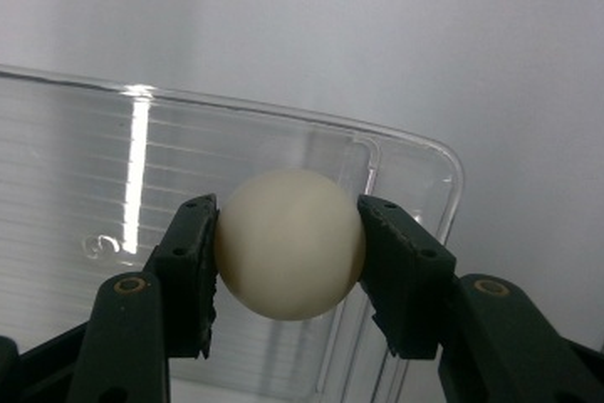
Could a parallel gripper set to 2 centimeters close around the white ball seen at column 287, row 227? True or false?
false

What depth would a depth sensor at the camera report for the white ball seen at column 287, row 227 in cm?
8.0

